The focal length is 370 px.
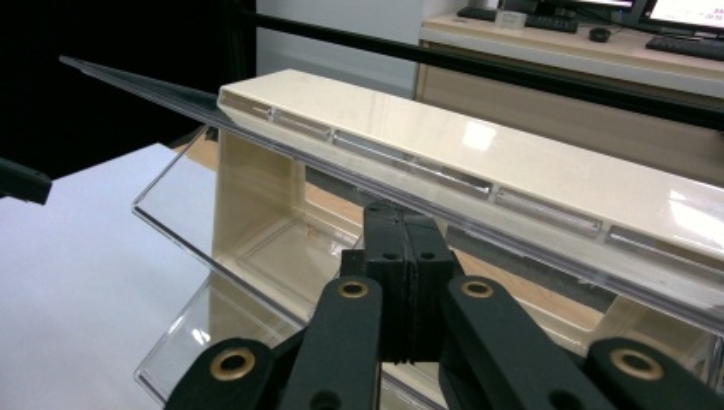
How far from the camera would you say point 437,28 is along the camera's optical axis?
52.75 inches

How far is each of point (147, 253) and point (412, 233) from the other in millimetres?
466

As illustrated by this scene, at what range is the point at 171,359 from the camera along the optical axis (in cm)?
25.7

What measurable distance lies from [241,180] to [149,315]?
22.6cm

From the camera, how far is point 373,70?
152.6 cm

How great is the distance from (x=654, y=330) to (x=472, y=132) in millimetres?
148

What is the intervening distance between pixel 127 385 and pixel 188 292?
0.108 m

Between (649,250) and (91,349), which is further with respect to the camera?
(91,349)

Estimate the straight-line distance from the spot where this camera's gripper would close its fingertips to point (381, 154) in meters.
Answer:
0.079

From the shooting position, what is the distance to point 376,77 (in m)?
1.537

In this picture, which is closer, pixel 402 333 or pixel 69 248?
pixel 402 333

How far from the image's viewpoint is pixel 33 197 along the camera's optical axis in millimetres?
268

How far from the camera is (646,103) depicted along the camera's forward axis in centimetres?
80.1

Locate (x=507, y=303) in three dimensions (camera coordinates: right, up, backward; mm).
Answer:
(26, -18, -67)

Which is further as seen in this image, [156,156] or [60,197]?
[156,156]

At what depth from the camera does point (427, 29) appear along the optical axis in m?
1.348

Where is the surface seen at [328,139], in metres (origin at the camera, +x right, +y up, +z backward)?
(-0.017, 0.035, -0.199)

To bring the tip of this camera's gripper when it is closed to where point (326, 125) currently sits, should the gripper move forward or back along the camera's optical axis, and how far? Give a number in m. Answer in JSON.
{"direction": "forward", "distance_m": 0.085}

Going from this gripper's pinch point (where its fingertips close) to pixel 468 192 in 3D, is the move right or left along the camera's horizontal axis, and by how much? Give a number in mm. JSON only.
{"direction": "right", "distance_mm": 39}

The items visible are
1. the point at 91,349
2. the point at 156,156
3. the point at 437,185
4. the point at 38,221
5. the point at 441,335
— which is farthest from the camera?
the point at 156,156

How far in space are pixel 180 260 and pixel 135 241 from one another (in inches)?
3.00

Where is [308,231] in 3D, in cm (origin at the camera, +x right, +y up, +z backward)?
(-4.4, -2.2, -30.6)

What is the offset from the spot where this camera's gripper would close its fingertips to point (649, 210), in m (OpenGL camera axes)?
(0.103, 0.004, -0.031)

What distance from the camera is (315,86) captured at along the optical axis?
24.6 centimetres

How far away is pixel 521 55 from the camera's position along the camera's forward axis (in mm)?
1217

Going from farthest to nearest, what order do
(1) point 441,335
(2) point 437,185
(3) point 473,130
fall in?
(3) point 473,130
(2) point 437,185
(1) point 441,335

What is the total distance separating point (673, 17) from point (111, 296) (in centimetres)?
170.7
